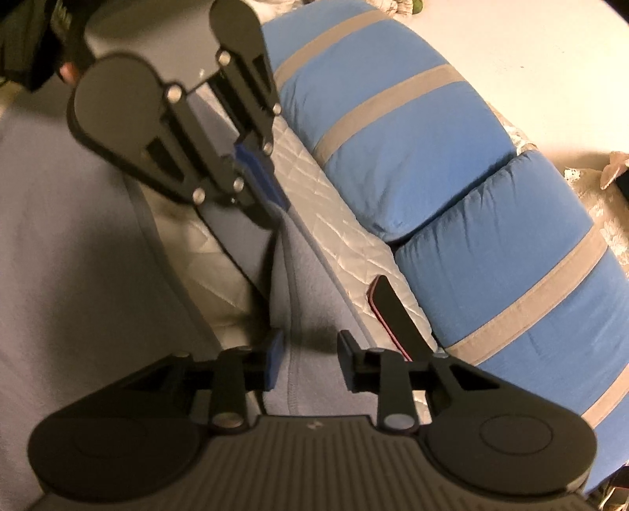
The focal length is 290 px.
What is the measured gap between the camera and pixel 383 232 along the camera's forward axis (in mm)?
439

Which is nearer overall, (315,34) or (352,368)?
(352,368)

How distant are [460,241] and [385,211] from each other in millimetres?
121

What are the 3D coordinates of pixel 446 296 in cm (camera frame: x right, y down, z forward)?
(18.8, 4.2, 37.9)

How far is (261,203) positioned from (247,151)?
0.032 meters

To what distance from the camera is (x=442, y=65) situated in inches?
15.86

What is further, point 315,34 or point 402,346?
point 315,34

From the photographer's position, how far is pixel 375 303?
0.334 meters

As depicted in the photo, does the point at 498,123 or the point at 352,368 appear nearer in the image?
the point at 352,368

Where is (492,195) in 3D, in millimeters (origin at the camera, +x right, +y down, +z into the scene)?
(263, -104, 359)

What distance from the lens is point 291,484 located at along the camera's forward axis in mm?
36

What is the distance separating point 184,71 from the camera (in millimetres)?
104

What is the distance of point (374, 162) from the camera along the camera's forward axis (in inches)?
16.92

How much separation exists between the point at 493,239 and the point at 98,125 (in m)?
0.431

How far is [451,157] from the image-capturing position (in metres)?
0.398

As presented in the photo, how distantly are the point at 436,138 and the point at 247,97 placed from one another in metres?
0.366

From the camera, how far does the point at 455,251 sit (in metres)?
0.379
